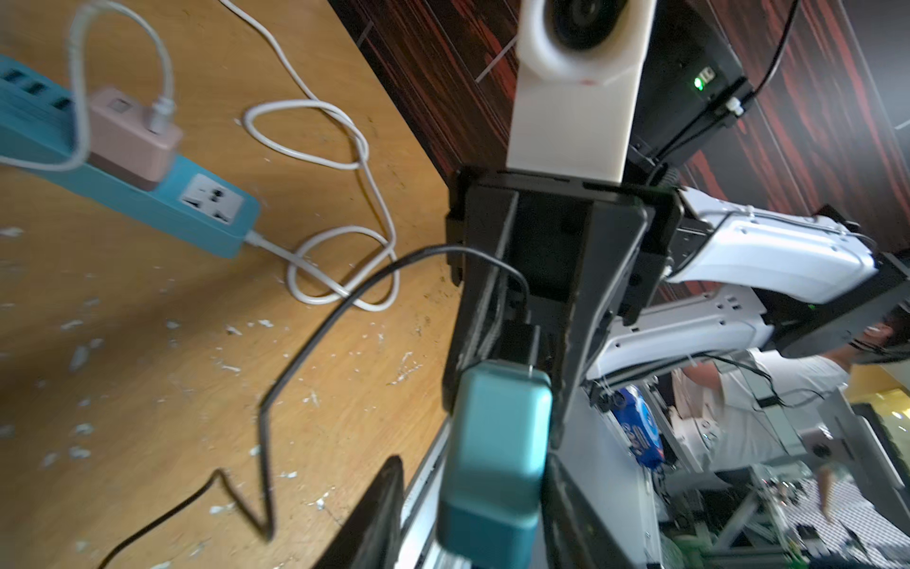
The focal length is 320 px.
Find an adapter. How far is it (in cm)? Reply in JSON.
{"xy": [496, 458], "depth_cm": 8.0}
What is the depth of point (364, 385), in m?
0.32
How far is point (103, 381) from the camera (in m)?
0.19
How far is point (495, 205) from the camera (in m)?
0.12
